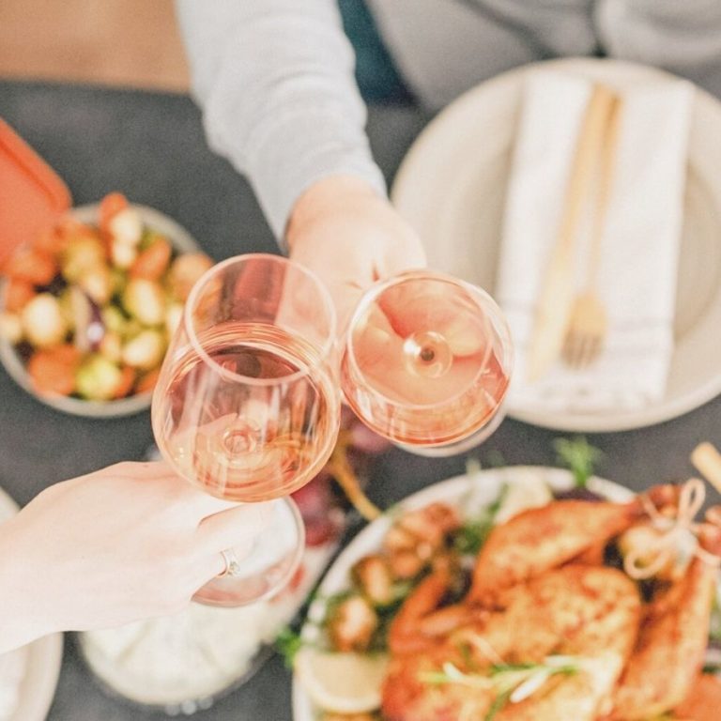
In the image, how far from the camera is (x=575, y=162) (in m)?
0.92

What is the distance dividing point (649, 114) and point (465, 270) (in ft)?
0.82

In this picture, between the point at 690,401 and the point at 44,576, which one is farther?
the point at 690,401

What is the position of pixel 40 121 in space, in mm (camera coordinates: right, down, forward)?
(-353, -264, 953)

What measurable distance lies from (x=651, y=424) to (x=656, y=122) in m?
0.31

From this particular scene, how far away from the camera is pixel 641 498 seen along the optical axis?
2.51 feet

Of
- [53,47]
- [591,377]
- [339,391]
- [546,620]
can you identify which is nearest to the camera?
[339,391]

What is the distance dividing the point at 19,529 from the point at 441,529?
15.2 inches

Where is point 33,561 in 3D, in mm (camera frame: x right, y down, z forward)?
(-204, 126, 539)

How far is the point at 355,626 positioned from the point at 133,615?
26 centimetres

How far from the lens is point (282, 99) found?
824 millimetres

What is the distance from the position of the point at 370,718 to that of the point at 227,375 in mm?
423

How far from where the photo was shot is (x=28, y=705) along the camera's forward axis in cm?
77

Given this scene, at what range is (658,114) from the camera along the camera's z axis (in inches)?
35.2

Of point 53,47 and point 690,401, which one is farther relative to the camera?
point 53,47

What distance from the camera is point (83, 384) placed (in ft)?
2.76

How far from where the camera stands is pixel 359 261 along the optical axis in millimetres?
684

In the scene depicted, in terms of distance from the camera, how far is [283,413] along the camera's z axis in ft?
1.63

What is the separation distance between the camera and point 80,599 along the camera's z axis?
0.54 meters

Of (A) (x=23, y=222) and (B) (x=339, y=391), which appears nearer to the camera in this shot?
(B) (x=339, y=391)

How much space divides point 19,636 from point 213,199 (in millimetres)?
527

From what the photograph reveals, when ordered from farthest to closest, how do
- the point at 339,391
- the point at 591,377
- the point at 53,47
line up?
the point at 53,47, the point at 591,377, the point at 339,391

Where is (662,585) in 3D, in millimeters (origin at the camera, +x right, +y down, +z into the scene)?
(265, 197, 758)
